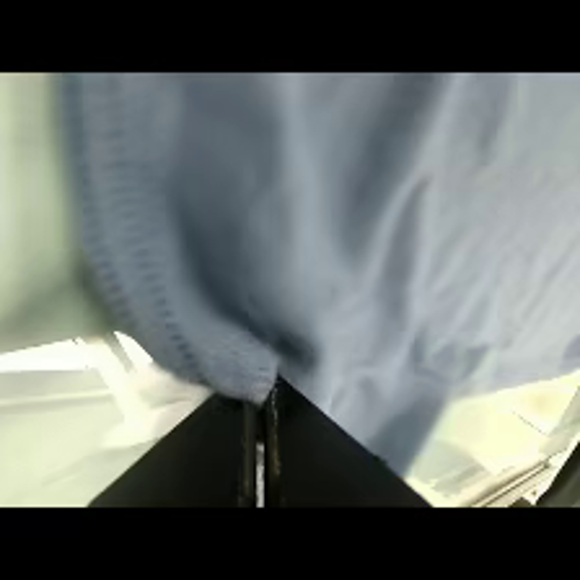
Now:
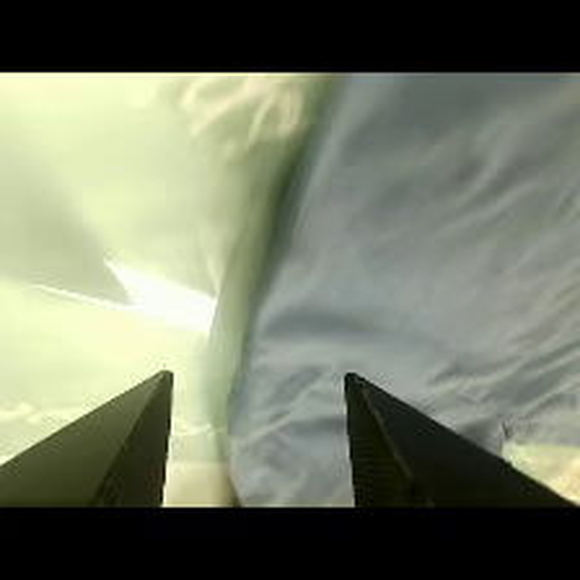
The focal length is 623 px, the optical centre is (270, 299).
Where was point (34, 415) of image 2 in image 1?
out of view
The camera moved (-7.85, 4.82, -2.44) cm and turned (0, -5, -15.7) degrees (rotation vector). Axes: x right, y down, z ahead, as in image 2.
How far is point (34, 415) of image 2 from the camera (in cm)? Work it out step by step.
Same point in image 1: out of view, so can't triangulate
Depth: about 19.1 cm
